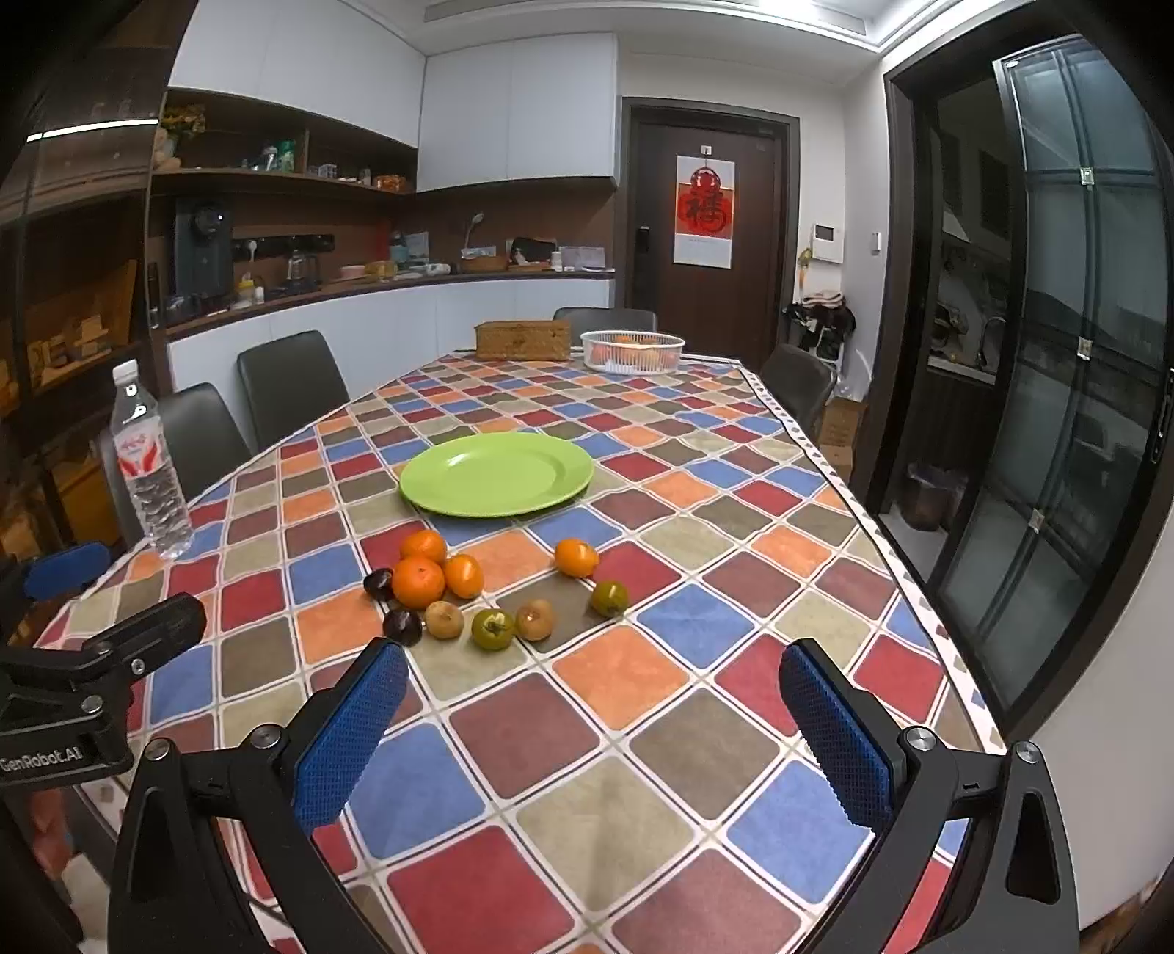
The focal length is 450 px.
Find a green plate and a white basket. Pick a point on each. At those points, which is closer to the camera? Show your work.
Green plate: pixel (507, 472), depth ~ 52.3 cm
White basket: pixel (613, 352), depth ~ 99.0 cm
Depths: 52.3 < 99.0
Answer: green plate
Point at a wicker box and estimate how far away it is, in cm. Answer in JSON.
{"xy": [499, 339], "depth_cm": 113.3}
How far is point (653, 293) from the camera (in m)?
2.372
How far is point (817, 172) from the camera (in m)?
1.739
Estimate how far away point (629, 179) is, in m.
1.986
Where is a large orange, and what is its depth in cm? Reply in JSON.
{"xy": [417, 581], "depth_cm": 30.8}
